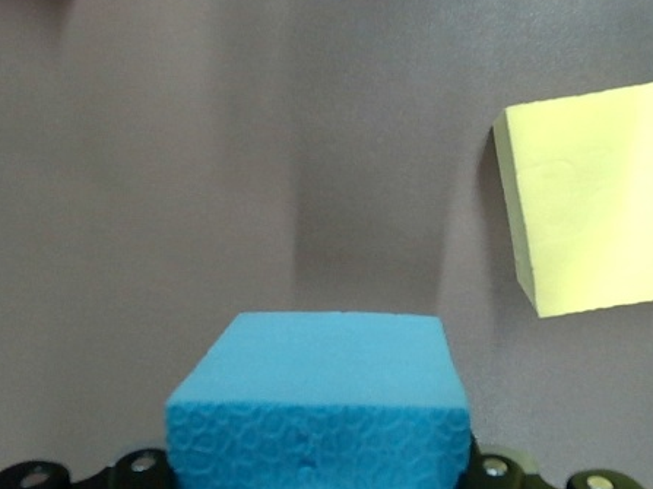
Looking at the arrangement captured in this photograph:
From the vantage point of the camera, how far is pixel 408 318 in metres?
0.159

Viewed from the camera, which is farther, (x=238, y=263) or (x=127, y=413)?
(x=127, y=413)

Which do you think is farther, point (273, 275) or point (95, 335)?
point (95, 335)

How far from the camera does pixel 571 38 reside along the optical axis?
20.7 centimetres

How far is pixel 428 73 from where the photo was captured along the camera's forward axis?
22.1 centimetres

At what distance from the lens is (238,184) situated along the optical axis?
246mm

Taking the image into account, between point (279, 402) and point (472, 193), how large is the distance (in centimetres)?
14.4

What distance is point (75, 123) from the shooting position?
0.258 metres

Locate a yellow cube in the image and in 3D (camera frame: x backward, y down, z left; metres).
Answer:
(625,196), at (-0.157, -0.014, -0.087)

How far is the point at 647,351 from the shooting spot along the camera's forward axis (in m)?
0.219

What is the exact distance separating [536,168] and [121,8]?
188 millimetres

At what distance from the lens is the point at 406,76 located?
0.732 feet

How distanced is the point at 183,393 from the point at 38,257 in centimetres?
19.1

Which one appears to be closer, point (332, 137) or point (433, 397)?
point (433, 397)

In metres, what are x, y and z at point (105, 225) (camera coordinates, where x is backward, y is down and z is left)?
(-0.263, -0.009, 0.099)

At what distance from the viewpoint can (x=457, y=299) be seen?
23.3 centimetres

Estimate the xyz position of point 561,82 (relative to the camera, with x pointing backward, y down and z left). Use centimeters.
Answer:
(-21.0, -6.3, -9.1)

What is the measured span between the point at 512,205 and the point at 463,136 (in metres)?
0.039
